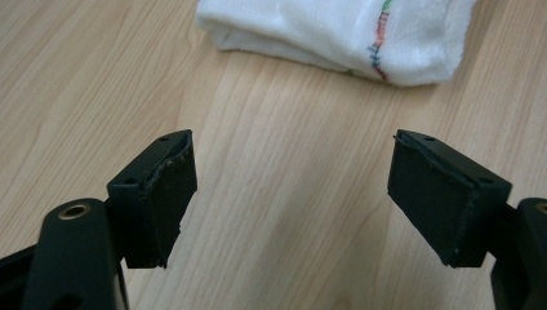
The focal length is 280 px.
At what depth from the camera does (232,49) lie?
0.182 metres

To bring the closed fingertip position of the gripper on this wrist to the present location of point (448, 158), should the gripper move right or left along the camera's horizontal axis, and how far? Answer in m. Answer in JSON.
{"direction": "right", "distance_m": 0.042}

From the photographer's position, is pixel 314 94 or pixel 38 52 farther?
pixel 38 52

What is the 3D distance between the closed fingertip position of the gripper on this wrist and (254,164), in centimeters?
4.5

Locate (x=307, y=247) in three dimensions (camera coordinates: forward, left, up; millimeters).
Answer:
(128, -16, -42)

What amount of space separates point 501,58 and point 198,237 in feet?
0.581

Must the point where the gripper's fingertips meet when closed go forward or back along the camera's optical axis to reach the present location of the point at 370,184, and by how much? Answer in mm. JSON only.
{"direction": "forward", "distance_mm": 24}

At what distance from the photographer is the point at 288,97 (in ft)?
0.522

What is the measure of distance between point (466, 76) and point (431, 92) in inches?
0.74

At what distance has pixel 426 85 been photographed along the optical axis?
0.470ft

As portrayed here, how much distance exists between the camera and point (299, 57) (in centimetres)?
16.2

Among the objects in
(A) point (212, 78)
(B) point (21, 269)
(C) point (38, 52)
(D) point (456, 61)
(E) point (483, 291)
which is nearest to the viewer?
(B) point (21, 269)

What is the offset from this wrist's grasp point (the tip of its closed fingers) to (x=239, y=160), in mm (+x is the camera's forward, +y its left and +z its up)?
(44, 23, -8)

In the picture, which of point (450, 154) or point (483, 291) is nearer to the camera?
point (450, 154)

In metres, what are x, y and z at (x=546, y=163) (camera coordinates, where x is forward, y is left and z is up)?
(0.118, -0.116, -0.003)

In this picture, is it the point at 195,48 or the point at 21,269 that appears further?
the point at 195,48

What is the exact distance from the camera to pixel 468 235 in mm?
66

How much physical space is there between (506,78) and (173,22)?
0.684ft

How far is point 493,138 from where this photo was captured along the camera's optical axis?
4.98 inches

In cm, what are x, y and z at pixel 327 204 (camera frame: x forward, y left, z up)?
(13.3, -2.5, -2.3)

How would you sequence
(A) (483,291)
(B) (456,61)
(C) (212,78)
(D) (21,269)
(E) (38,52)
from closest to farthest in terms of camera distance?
1. (D) (21,269)
2. (A) (483,291)
3. (B) (456,61)
4. (C) (212,78)
5. (E) (38,52)

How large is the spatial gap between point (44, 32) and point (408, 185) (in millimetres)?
305

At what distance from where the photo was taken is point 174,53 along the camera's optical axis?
0.633 ft

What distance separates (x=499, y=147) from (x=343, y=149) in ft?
0.224

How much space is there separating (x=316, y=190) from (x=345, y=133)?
0.108 feet

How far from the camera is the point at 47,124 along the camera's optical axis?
197 mm

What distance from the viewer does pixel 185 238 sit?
0.470 feet
